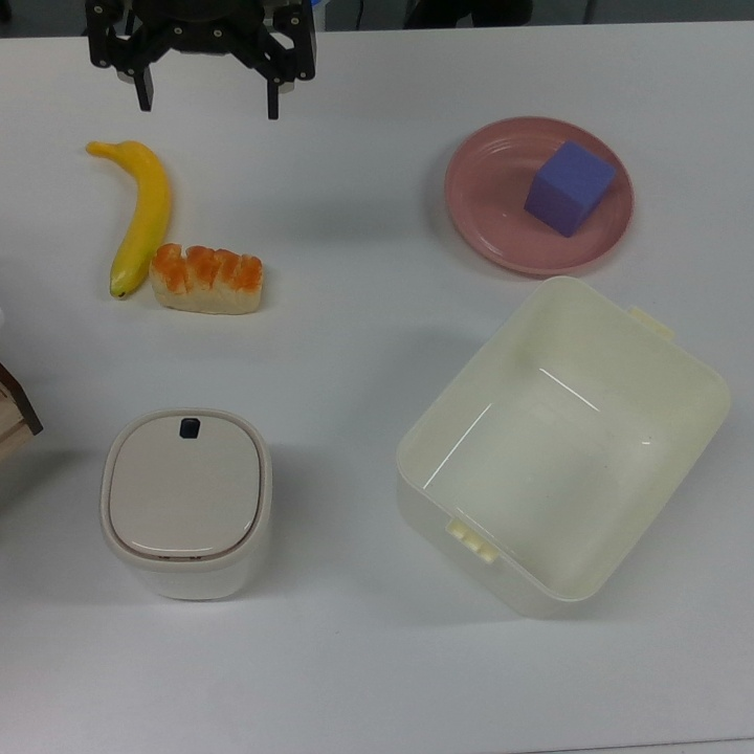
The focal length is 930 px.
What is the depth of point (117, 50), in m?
0.631
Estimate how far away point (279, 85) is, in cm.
65.2
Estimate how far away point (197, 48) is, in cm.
61.8
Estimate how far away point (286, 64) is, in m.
0.635
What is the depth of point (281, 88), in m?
0.655
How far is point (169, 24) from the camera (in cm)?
59.3
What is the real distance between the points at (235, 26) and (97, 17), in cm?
8.7
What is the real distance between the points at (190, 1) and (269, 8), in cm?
6.3
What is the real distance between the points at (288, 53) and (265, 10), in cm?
4.8
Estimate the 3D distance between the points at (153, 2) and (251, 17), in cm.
6.5
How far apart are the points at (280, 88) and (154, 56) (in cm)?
9.0
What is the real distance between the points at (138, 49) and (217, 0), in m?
0.092
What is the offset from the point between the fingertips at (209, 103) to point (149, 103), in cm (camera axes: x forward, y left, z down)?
-0.9, 4.3, 0.3
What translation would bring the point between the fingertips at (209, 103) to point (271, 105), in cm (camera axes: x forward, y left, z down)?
-1.7, -4.6, 0.6
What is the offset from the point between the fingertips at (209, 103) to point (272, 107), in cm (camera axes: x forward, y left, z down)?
-1.5, -4.7, 0.7
